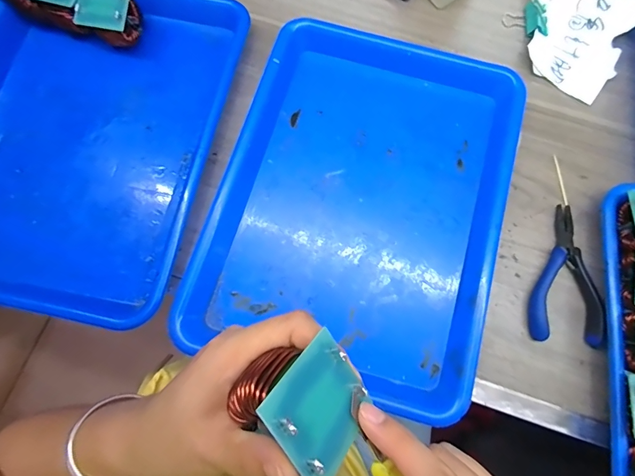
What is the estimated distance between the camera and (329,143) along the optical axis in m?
0.372

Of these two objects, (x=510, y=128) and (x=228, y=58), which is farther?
(x=228, y=58)

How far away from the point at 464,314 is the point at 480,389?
0.066 meters

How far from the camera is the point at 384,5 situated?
0.402m

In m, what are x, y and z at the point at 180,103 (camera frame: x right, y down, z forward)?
(-0.136, -0.137, 0.387)

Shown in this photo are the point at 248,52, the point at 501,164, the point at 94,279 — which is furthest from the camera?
the point at 248,52

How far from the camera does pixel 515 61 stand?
0.382 metres

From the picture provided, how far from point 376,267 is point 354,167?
0.101 metres

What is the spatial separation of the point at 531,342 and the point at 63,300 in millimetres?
415

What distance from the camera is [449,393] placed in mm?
295

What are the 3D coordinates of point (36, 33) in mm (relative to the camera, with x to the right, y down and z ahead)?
(-290, -214, 414)

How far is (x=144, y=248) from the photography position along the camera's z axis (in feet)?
1.183

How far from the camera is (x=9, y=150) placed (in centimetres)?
39.6

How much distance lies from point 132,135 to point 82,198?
0.076 meters

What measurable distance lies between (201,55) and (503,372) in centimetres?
42.1

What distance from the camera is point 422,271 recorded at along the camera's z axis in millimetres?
335

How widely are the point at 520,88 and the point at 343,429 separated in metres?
0.341

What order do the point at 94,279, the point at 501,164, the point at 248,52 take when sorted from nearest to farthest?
the point at 501,164 < the point at 94,279 < the point at 248,52

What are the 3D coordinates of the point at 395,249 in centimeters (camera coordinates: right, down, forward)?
(7.5, 1.1, 34.1)

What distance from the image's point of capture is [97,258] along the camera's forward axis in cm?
36.4

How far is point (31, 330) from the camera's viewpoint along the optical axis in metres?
1.151

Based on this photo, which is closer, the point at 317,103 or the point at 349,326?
the point at 349,326
